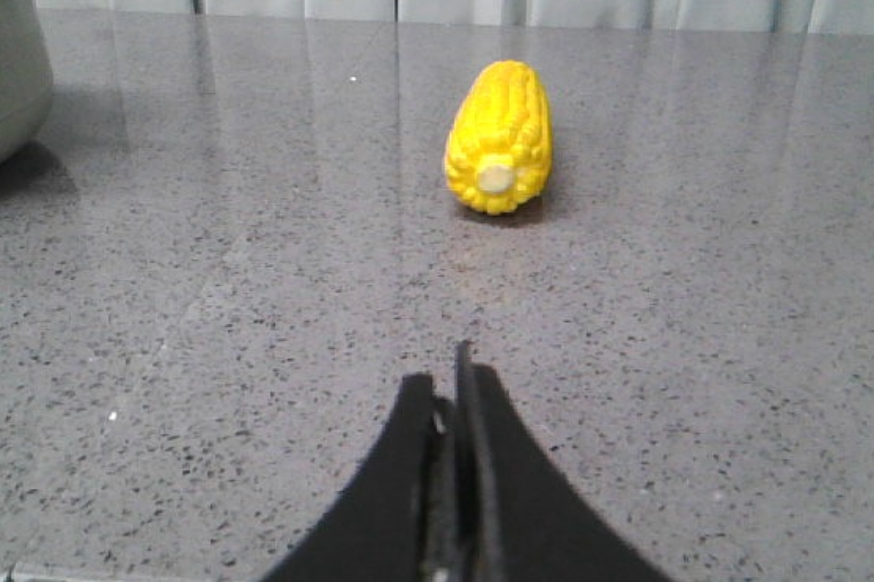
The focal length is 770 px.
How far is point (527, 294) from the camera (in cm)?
30.5
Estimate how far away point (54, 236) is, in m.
0.346
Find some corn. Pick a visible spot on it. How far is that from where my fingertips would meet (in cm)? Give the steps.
Where the fingertips would meet: at (456, 430), depth ≈ 11.7 cm
Corn: at (499, 150), depth ≈ 34.5 cm
Ahead = object depth - fingertip depth = 34.5 - 11.7 = 22.8 cm
Right of the fingertips ≈ 2.5 cm
Down from the fingertips ≈ -6.2 cm
Straight-line distance = sqrt(ahead^2 + right^2 + down^2) = sqrt(22.8^2 + 2.5^2 + (-6.2)^2) = 23.8 cm
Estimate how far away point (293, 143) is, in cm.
45.5
